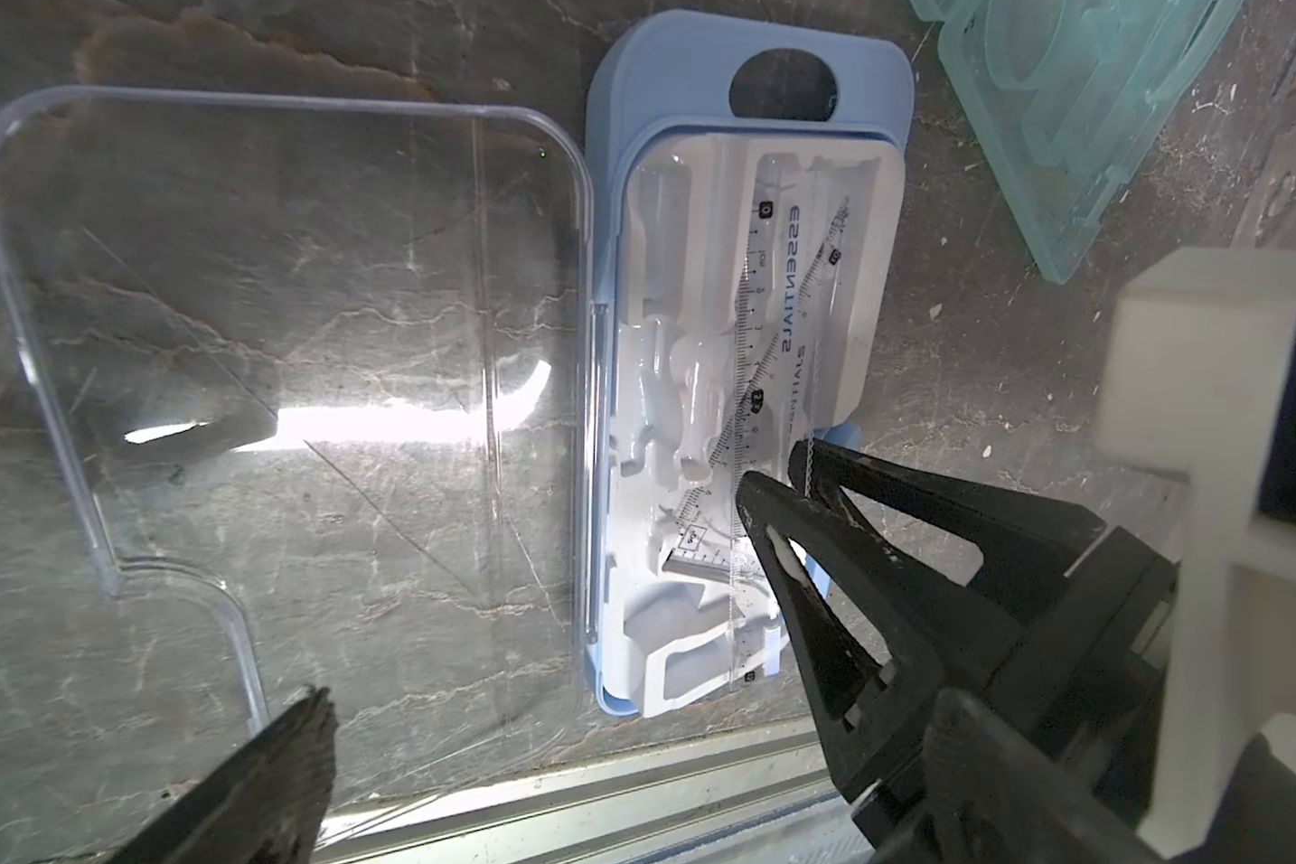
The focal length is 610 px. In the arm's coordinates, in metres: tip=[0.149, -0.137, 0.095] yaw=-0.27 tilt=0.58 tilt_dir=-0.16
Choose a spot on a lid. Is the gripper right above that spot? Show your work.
Lid: at (286, 278)
Going straight down, the gripper lands at: (460, 487)
Error right in the picture ≈ -0.030 m
Error up in the picture ≈ 0.056 m
Picture right, in the arm's axes = (cos(yaw), sin(yaw)) = (cos(-0.27), sin(-0.27)) = (0.964, -0.267)
Picture up, in the arm's axes = (-sin(yaw), cos(yaw)) = (0.267, 0.964)
Move = error right × picture right + error up × picture up = -0.030 × (0.964, -0.267) + 0.056 × (0.267, 0.964) = (-0.014, 0.062) m
Target = tip + move = (0.149, -0.137) + (-0.014, 0.062) = (0.135, -0.075) m
Distance to move = √((-0.014)² + 0.062²) = 0.064 m
Lined up (within 0.02 m)? 0.064 ≥ 0.02, so no
